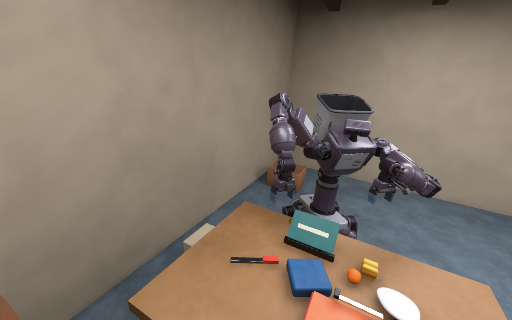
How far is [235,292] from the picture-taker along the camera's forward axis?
2.730 ft

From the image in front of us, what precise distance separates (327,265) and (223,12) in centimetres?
218.2

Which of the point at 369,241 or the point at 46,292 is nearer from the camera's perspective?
the point at 46,292

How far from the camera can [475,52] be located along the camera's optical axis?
8.766 ft

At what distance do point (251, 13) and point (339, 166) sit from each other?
6.591 ft

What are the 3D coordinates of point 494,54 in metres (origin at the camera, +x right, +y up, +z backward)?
(2.797, 1.237, -2.603)

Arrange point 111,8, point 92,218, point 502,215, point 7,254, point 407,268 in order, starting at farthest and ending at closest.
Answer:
point 502,215, point 92,218, point 111,8, point 7,254, point 407,268

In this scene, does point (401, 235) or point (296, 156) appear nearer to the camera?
point (401, 235)

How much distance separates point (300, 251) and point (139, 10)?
1.676m

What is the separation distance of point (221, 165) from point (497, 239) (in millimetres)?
3184

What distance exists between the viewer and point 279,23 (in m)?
3.039

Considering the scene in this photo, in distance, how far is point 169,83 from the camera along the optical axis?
5.519 feet

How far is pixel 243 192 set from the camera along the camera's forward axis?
121.71 inches

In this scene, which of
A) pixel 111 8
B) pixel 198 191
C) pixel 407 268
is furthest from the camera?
pixel 198 191

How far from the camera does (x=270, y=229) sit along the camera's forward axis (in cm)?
119.0

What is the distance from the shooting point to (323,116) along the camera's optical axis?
1.382 metres

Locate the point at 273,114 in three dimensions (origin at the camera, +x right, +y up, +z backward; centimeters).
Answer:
(8.7, 22.6, -110.0)

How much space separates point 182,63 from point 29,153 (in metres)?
1.120

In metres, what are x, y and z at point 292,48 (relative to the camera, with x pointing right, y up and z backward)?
(0.597, 1.825, -3.633)

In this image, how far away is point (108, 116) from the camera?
1348 millimetres

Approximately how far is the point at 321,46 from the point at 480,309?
3494mm

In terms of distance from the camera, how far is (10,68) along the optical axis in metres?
0.953

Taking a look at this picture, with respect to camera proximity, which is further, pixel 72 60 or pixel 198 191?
pixel 198 191
